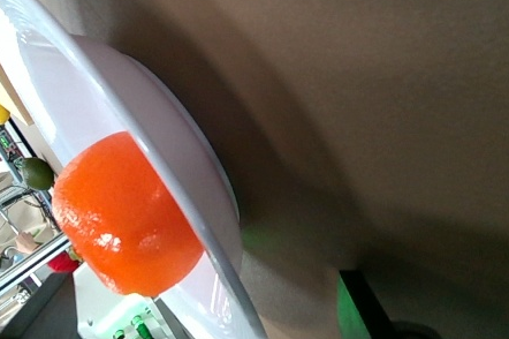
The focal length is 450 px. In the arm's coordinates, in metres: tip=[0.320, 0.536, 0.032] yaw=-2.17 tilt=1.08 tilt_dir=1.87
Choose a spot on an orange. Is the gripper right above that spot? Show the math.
Orange: at (124, 213)
Spot straight below the gripper: (269, 224)
Offset right in the picture: about -0.039 m
Offset up in the picture: about 0.004 m
Picture right, in the arm's axes = (cos(yaw), sin(yaw)) = (cos(-2.17), sin(-2.17)) = (-0.564, -0.826)
Picture up, in the arm's axes = (-sin(yaw), cos(yaw)) = (0.826, -0.564)
Move = offset right * picture right + offset up * picture up = -0.039 * (-0.564, -0.826) + 0.004 * (0.826, -0.564) = (0.025, 0.030) m
New position = tip + move = (0.320, 0.536) + (0.025, 0.030) = (0.345, 0.566) m
Length of the move = sqrt(0.025^2 + 0.030^2) = 0.039 m
Lined up (within 0.02 m)? 0.039 >= 0.02, so no
